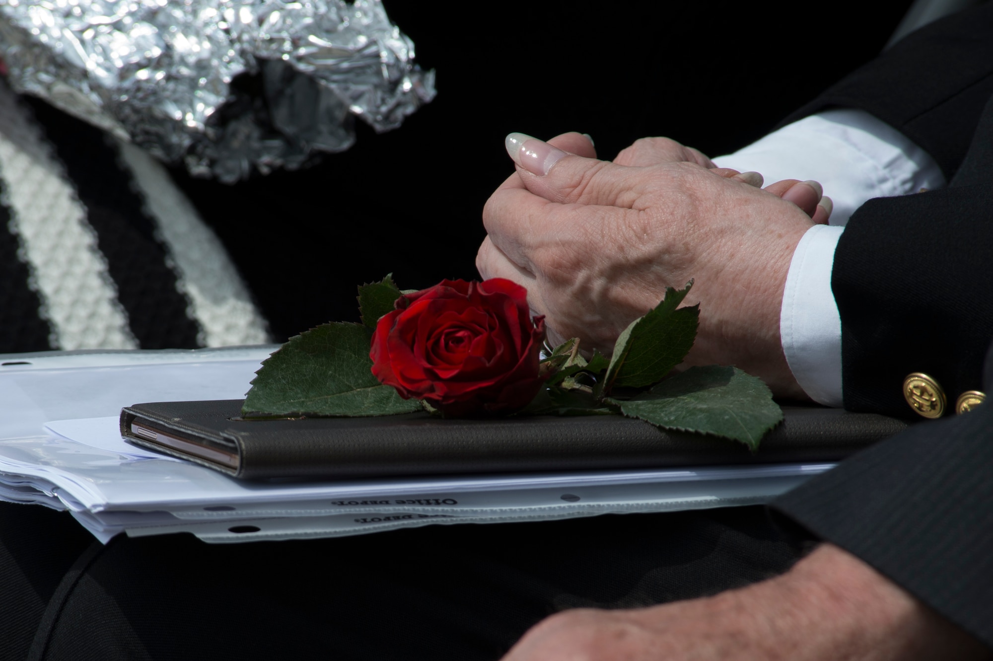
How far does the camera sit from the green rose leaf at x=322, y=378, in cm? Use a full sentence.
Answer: Relative to the camera, the green rose leaf at x=322, y=378 sits at a depth of 41.8 centimeters.
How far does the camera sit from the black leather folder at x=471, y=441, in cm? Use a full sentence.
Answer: Relative to the camera, the black leather folder at x=471, y=441 sits at a depth of 37.4 centimeters.
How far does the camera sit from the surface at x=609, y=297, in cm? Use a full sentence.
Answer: Relative to the camera, the surface at x=609, y=297 sits at a depth of 48.9 centimeters.
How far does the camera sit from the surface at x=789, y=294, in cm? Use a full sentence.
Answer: Relative to the camera, the surface at x=789, y=294 sits at a depth of 44.3 centimeters.
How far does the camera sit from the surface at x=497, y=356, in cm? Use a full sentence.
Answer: Relative to the camera, the surface at x=497, y=356 sits at a depth of 39.0 centimeters.
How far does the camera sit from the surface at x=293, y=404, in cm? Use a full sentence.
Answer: Relative to the camera, the surface at x=293, y=404 sits at a depth of 40.3 centimeters.
